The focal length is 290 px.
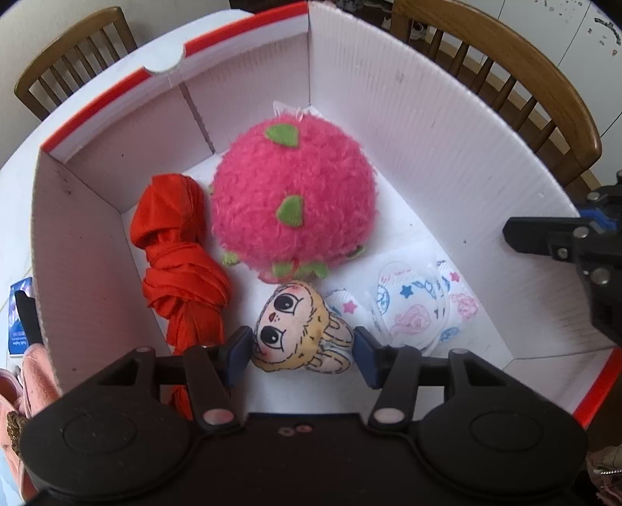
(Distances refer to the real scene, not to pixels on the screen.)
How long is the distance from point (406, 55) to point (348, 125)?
3.62 inches

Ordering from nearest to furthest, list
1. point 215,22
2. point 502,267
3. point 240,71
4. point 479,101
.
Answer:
point 479,101 < point 502,267 < point 240,71 < point 215,22

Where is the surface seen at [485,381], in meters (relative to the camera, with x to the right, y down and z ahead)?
(0.058, 0.038, 0.076)

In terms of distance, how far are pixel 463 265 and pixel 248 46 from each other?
0.655 ft

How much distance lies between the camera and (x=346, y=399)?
0.523 feet

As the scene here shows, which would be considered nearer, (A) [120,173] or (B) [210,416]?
(B) [210,416]

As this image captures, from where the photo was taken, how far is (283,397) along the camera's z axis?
161mm

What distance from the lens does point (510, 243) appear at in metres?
0.113

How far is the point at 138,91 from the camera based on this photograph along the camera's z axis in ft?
0.425

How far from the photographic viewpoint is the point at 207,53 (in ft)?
0.443

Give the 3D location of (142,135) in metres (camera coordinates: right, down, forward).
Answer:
(-0.111, -0.087, 0.159)

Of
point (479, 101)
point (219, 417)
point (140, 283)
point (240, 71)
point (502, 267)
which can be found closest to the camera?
point (219, 417)

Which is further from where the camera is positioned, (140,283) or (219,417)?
(140,283)

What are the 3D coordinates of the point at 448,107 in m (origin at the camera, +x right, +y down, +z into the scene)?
(0.067, -0.075, 0.111)

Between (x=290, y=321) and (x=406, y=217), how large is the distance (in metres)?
0.112

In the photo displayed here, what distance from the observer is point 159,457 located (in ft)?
0.140

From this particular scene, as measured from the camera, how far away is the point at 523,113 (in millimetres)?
316

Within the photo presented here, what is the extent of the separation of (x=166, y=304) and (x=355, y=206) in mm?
114

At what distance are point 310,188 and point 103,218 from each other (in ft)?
0.519

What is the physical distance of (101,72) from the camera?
2.115ft

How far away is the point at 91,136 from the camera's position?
129mm

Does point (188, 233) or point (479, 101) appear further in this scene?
point (188, 233)

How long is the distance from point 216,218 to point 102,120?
10.1cm
